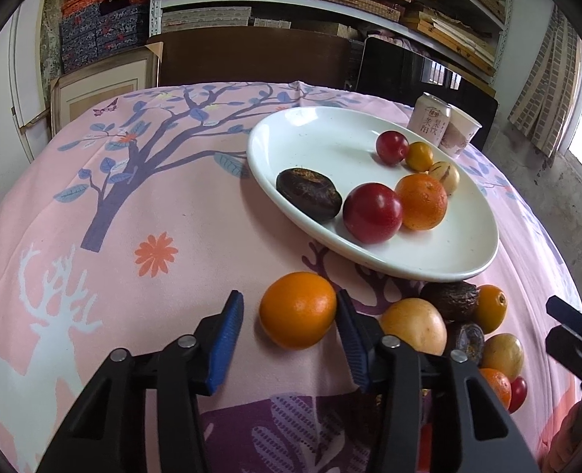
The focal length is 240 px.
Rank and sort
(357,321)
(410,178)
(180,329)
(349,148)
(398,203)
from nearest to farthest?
(357,321) < (180,329) < (398,203) < (410,178) < (349,148)

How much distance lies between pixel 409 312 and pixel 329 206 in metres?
0.083

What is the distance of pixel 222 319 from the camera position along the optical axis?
0.093 m

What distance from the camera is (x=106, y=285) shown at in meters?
0.118

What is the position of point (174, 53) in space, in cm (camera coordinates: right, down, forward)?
(-49.1, -78.0, 69.5)

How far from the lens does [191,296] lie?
0.126 m

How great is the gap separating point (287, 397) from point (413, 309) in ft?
0.260

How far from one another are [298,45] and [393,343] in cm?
110.5

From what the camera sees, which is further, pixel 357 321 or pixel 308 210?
pixel 308 210

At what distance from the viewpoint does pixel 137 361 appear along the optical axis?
0.066m

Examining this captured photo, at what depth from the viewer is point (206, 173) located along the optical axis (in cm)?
19.6

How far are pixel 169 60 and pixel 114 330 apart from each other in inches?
42.96

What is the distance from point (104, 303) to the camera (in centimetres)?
11.0

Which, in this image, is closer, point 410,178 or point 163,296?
point 163,296

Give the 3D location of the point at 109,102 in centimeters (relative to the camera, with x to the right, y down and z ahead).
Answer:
(-38.0, -28.4, 32.8)

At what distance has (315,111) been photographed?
0.264 metres

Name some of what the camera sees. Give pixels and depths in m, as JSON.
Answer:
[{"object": "white plate", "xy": [465, 250], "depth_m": 0.171}]

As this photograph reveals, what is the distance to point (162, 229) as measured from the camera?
15.3 centimetres
